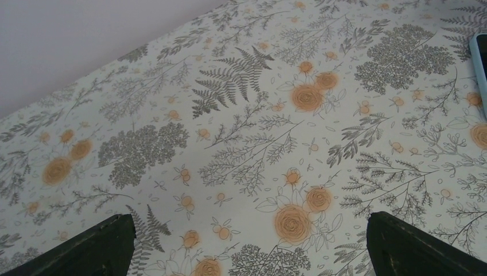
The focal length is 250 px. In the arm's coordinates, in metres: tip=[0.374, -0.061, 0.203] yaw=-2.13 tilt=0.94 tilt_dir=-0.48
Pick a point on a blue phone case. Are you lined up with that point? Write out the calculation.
Blue phone case: at (474, 45)
Going straight down, the gripper lands at: (269, 256)
Error right in the image ≈ 0.302 m
Error up in the image ≈ 0.266 m
Image right, in the arm's axes = (cos(yaw), sin(yaw)) = (cos(-2.13), sin(-2.13)) = (-0.531, -0.848)
Image up, in the arm's axes = (-sin(yaw), cos(yaw)) = (0.848, -0.531)
Move = error right * image right + error up * image up = 0.302 * (-0.531, -0.848) + 0.266 * (0.848, -0.531) = (0.065, -0.397) m
Target = tip + move = (0.374, -0.061) + (0.065, -0.397) = (0.439, -0.458) m
Distance to move = sqrt(0.065^2 + (-0.397)^2) = 0.402 m
Lined up (within 0.02 m)? 0.402 >= 0.02, so no
